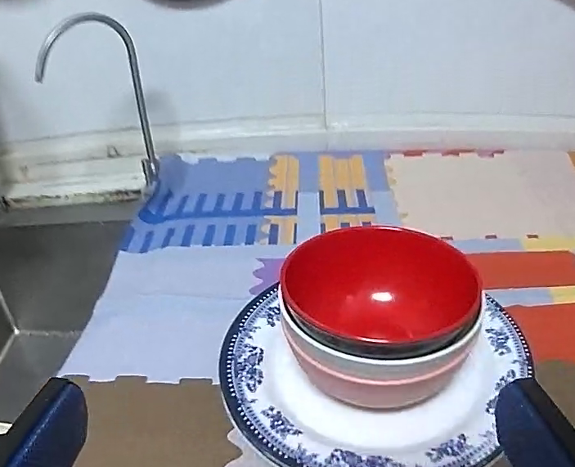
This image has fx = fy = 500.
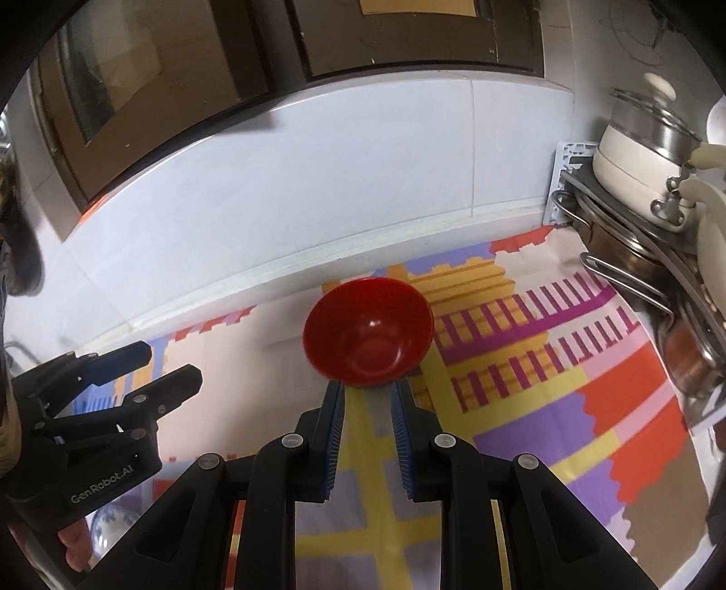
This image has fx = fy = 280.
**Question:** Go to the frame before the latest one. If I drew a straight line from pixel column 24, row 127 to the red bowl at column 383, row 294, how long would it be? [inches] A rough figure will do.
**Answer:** That's roughly 24 inches.

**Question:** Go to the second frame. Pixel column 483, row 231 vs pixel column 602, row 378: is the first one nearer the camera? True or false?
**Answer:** False

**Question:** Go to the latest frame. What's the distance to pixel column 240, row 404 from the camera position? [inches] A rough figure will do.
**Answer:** 11 inches from the camera.

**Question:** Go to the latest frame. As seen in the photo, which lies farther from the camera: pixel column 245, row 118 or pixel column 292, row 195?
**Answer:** It would be pixel column 292, row 195.

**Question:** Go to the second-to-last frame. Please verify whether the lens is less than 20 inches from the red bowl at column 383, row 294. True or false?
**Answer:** True

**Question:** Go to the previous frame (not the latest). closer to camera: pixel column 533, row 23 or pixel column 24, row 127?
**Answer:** Pixel column 533, row 23.

